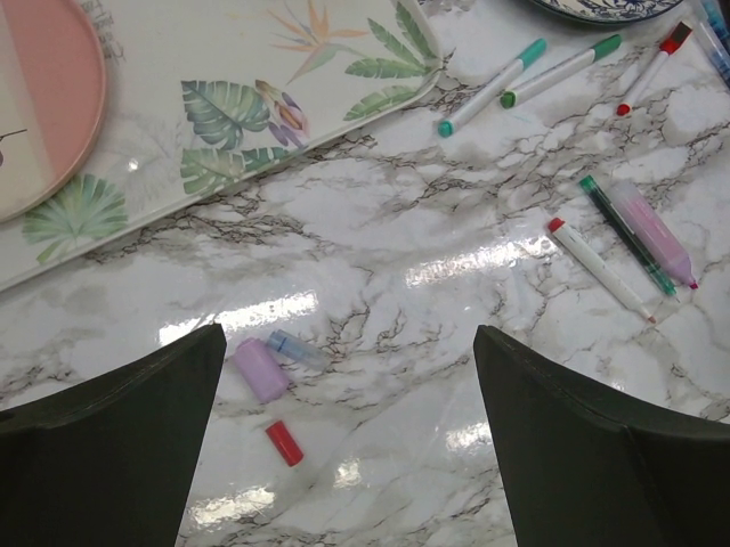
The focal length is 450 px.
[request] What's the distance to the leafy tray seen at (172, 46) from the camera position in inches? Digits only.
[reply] 13.3
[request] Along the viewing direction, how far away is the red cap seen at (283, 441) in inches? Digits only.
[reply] 11.9
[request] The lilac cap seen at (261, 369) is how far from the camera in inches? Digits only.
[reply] 11.8
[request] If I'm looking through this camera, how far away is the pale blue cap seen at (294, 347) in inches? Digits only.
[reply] 12.3
